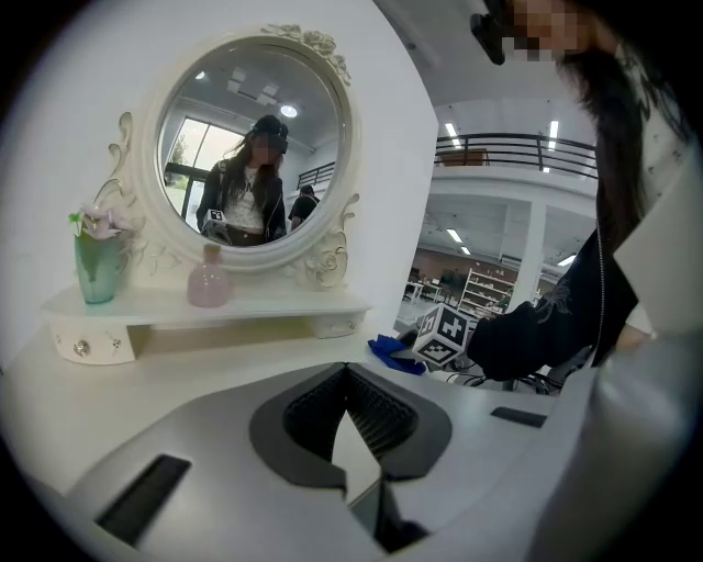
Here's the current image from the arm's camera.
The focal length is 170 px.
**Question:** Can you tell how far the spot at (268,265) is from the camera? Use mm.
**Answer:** 366 mm

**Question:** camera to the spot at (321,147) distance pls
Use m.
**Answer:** 0.395 m

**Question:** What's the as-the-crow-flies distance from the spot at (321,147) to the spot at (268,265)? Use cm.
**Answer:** 36.2 cm

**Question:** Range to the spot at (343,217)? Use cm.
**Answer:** 47.4 cm

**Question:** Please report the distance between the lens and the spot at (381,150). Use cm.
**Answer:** 50.0 cm

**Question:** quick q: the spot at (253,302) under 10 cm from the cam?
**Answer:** no

